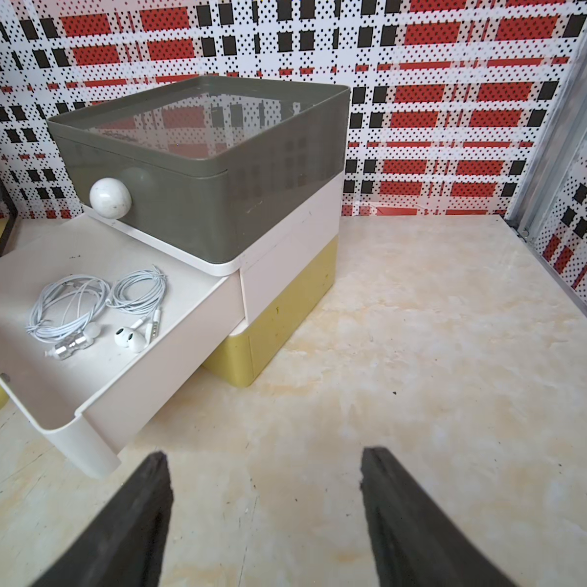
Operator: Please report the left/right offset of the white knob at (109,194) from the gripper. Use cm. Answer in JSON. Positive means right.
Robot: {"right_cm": -11.7}
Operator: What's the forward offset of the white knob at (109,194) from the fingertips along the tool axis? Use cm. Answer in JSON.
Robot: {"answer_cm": 18.6}
